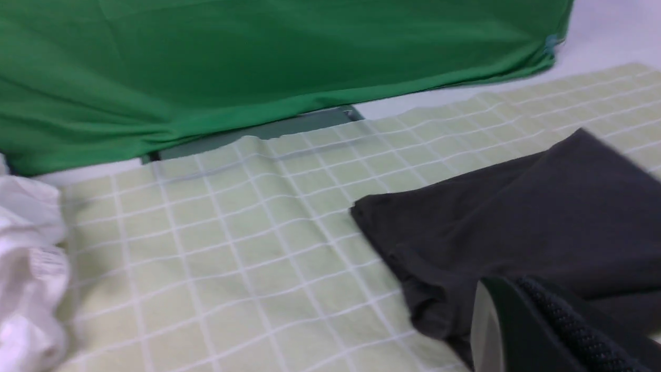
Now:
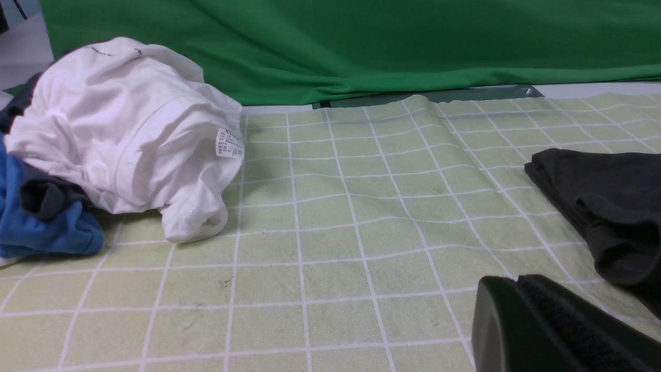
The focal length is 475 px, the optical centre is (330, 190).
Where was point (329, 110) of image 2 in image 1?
[159, 164]
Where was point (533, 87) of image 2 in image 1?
[354, 108]
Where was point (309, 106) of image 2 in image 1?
[137, 161]
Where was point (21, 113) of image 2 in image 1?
out of view
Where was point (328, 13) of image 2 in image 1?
[140, 65]
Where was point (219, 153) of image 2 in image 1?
[37, 276]
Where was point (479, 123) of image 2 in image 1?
[309, 160]
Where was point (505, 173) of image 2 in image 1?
[334, 220]
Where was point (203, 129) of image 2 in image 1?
[13, 254]
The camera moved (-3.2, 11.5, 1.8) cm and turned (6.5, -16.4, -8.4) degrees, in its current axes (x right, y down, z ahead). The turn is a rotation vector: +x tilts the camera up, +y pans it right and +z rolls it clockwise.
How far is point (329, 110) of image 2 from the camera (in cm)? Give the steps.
Same point in image 1: (159, 164)
Lens distortion: small
Corrected for the turn = (159, 164) rotated by (-6.5, 16.4, 8.4) degrees = (303, 204)
Disparity in y = 204 − 110 = 94 px
Pixels from centre = 204 − 190 = 14 px
Depth = (focal length × move down − pixels from centre × move ahead) ÷ disparity = (475 × 11.5 − 14 × 1.8) ÷ 94 = (5462.5 − 25.2) ÷ 94 = 5437.3 ÷ 94 = 57.8 cm
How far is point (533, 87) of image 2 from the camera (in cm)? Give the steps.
Same point in image 1: (354, 108)
Lens distortion: small
Corrected for the turn = (354, 108) rotated by (-6.5, 16.4, 8.4) degrees = (503, 174)
Disparity in y = 174 − 87 = 87 px
Pixels from centre = 174 − 190 = -16 px
Depth = (focal length × move down − pixels from centre × move ahead) ÷ disparity = (475 × 11.5 − (-16) × 1.8) ÷ 87 = (5462.5 − (-28.8)) ÷ 87 = 5491.3 ÷ 87 = 63.1 cm
